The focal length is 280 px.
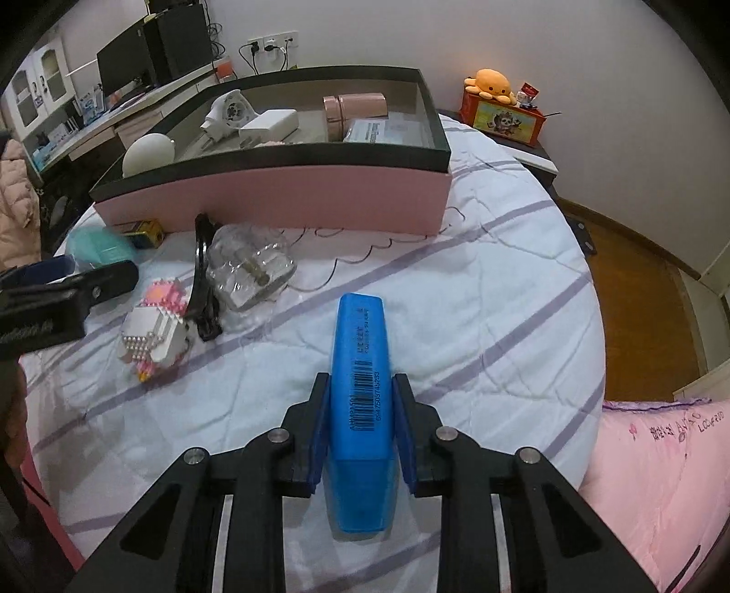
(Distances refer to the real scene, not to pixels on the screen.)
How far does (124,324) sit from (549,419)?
228mm

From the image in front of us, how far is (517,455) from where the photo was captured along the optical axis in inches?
2.46

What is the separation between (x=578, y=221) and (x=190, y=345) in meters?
1.79

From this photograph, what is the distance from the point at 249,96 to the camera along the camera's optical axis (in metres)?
0.26

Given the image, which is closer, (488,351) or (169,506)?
(169,506)

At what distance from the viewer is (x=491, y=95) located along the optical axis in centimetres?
72.3

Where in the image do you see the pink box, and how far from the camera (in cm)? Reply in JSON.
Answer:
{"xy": [274, 201], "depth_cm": 15.4}

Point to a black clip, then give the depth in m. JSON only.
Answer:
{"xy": [203, 283], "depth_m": 0.139}

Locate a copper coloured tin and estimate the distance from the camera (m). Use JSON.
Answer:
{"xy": [354, 110], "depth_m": 0.186}

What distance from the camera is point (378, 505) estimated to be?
3.41 inches

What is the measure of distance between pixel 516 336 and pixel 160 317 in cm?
18.4

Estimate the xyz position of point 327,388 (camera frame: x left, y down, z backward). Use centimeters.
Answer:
(1.2, 2.9, -10.5)

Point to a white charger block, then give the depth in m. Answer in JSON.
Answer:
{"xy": [269, 123], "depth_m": 0.207}

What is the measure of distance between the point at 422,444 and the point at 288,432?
0.04 m

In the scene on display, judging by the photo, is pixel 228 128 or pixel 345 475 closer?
pixel 345 475

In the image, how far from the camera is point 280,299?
14.4 centimetres

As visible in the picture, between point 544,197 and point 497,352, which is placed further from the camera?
point 544,197

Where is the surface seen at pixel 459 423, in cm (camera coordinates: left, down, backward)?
(-4.3, 4.8, -11.1)

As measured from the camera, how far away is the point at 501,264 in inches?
6.02

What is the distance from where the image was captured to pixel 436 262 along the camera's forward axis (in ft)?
0.51

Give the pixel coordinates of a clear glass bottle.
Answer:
(249, 269)

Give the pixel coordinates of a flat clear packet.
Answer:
(388, 130)

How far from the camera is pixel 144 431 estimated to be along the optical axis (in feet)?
0.35
